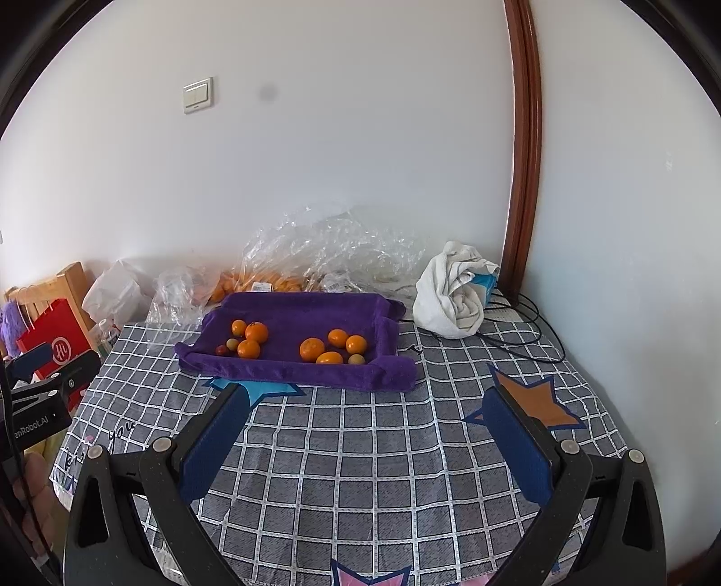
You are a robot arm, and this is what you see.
How far off is the spot at (405, 109) from whoever took this picture in millimetres?
Answer:
509 mm
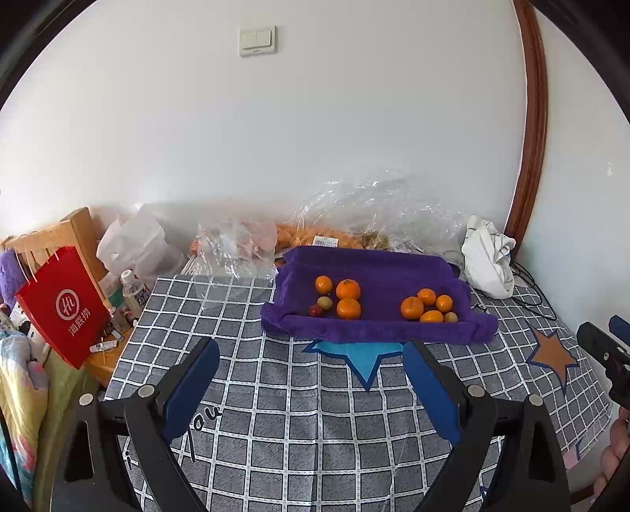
How far off is the spot at (278, 362) from whoever took this picture in millimetres?
Answer:
324 mm
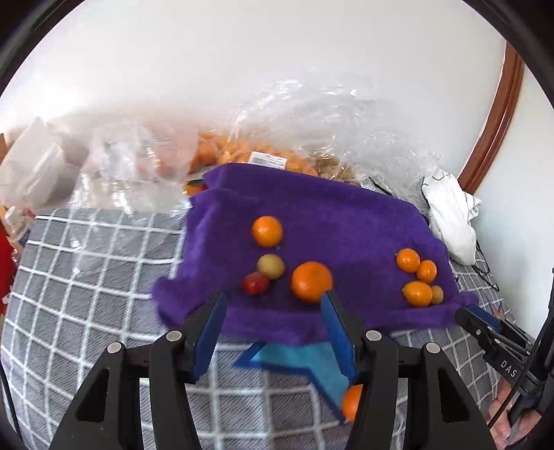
How far off is the spot at (145, 391) from whoever took this picture in millimetres?
Answer:
114 mm
